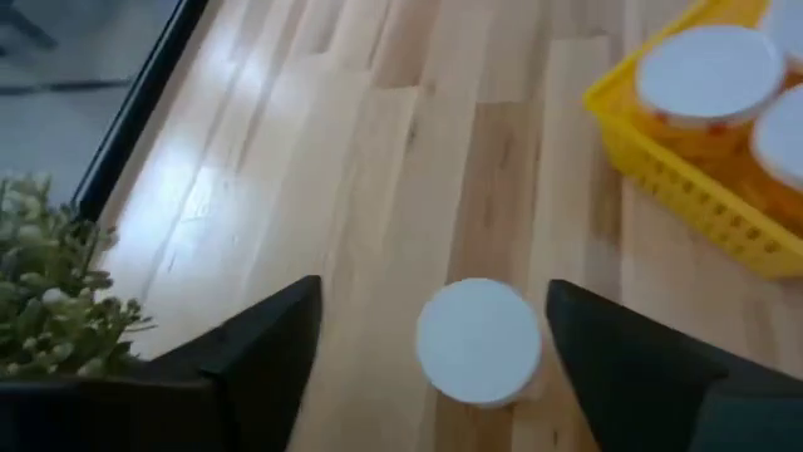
what's the forward distance to the basket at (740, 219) from the fingertips along the tool axis
[A] 220 millimeters [B] 104 millimeters [C] 49 millimeters
C
Need the vertical delta between the gripper's pointing axis and the white cap at (478, 340) in end-effector coordinates.
[A] down: 31 millimeters [B] up: 31 millimeters
A
The basket: left or right of the hand?
[A] right [B] left
A
To grab the white cap at (478, 340), do I steer left or right?
[A] right [B] left
A
Let me know the depth of the white cap at (478, 340).
[A] 144 millimeters [B] 236 millimeters
A
How far should the fingers shift up or down, in the wrist frame, to be in line with the basket?
Up: 7 millimeters.
